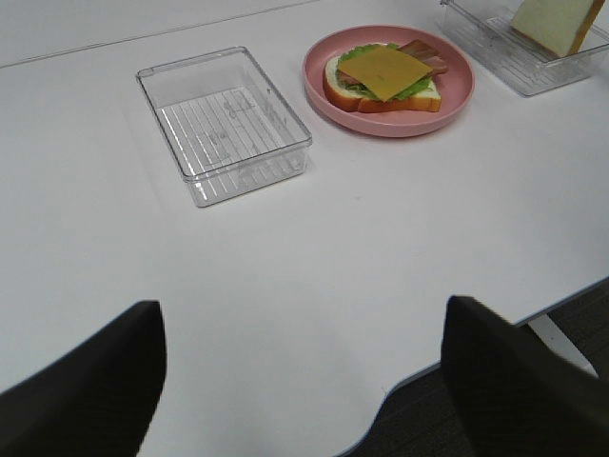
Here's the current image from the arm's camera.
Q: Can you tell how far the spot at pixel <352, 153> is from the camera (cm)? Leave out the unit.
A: 52.5
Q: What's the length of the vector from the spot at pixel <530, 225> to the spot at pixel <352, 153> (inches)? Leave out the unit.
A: 7.6
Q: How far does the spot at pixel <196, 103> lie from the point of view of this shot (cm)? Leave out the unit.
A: 57.9
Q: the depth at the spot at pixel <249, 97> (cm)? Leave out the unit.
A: 58.7
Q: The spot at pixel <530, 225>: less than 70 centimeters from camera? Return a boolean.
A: true
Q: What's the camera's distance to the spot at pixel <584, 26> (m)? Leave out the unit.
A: 0.606
